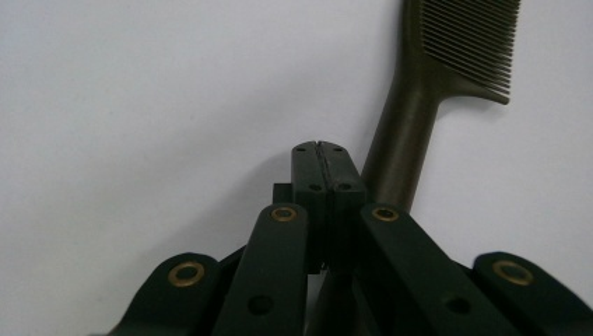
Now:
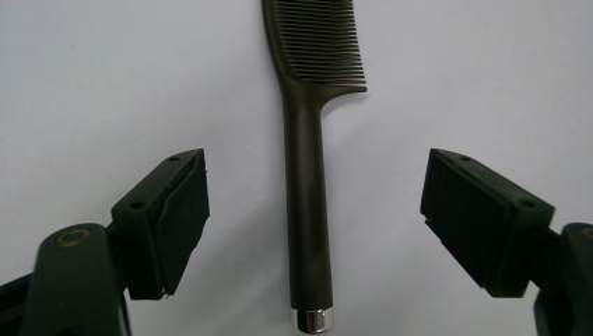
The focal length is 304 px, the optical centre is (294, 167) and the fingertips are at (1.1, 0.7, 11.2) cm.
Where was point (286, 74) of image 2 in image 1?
[411, 44]
